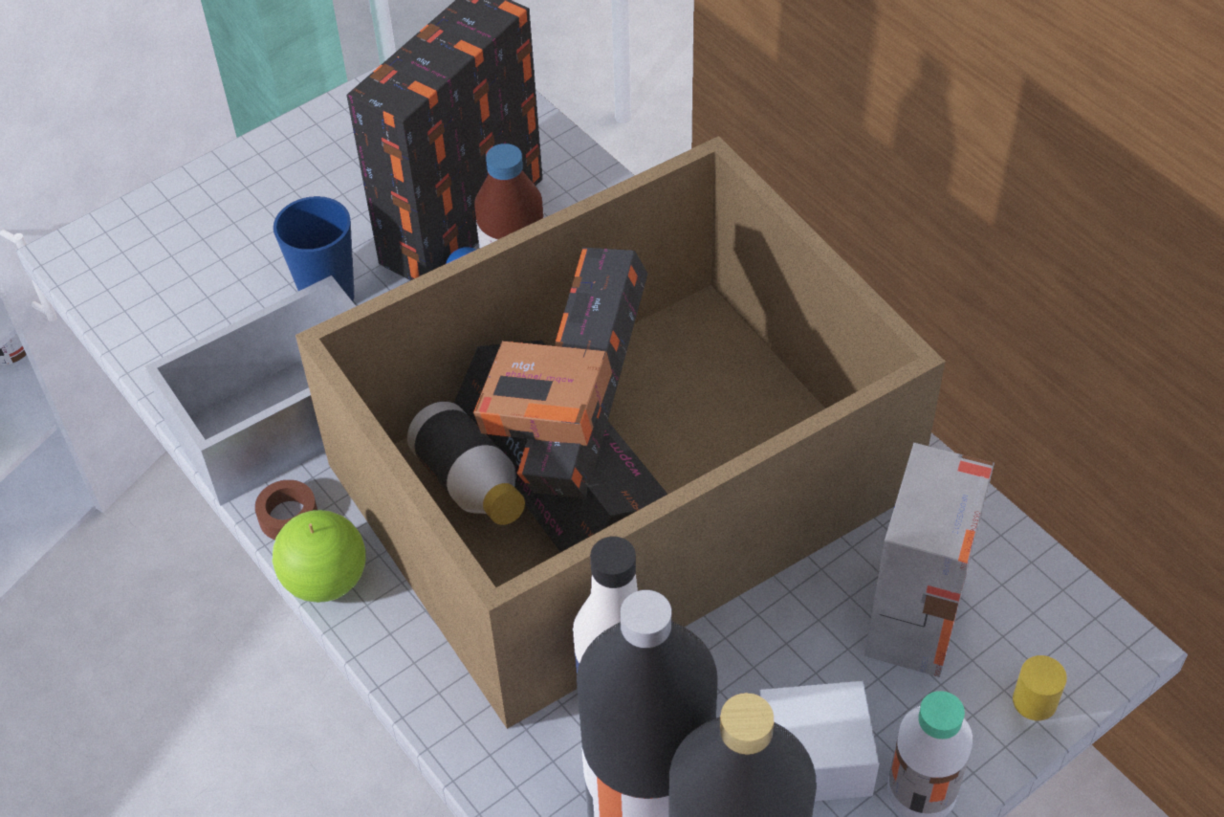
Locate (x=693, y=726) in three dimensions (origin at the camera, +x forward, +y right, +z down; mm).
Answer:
(1059, 50, 194)

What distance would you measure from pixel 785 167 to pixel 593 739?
1157mm

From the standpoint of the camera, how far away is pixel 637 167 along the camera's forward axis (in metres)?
2.894

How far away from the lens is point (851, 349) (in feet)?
4.621

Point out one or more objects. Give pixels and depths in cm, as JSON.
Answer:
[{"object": "bin", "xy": [245, 387], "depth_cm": 153.1}, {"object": "box", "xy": [927, 558], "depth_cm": 122.4}]

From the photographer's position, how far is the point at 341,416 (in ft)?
4.368

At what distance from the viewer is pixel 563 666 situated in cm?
130.2

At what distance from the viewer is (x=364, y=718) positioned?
226.8 cm

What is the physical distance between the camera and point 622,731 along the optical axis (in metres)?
1.053

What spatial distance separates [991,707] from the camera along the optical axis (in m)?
1.321

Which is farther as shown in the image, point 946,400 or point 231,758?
point 231,758

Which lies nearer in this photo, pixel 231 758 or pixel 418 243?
pixel 418 243

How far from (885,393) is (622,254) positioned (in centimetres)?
24.4

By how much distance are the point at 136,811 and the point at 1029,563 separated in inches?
50.75

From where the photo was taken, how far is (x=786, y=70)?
1.995 metres

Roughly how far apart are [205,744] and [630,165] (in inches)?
47.30

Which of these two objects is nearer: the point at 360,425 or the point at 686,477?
the point at 360,425

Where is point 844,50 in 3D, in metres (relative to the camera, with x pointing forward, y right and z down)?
(1.884, 0.253, -0.389)
